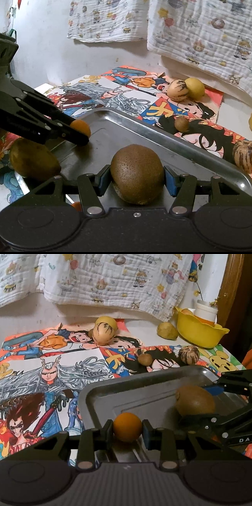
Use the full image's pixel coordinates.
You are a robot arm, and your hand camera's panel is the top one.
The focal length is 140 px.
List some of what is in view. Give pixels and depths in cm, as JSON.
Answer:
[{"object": "brown kiwi", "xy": [137, 174], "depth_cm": 11.3}, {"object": "yellow-brown mango-like fruit", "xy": [34, 159], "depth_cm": 13.5}]

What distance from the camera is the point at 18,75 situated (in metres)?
1.642

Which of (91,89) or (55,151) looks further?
(91,89)

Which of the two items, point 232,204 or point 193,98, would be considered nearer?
point 232,204

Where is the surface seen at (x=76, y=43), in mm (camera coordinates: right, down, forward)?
(-268, -441, 655)

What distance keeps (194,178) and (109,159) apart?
0.129m

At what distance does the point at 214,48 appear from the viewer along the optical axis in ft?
0.932

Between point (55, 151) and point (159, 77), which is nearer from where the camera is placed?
point (55, 151)

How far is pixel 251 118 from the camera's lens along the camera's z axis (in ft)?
0.794

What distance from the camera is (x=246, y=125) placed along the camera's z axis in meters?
0.268

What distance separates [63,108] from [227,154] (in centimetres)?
32.7

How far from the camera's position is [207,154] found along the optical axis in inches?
7.13

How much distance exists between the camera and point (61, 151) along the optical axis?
202 mm

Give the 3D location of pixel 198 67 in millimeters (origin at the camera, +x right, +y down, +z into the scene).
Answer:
(192, -159, 333)

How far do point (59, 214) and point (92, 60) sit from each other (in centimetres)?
70.2

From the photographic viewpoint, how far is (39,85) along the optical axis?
4.160 ft

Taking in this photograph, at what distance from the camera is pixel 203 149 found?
0.190 meters

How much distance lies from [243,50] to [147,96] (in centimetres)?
28.4
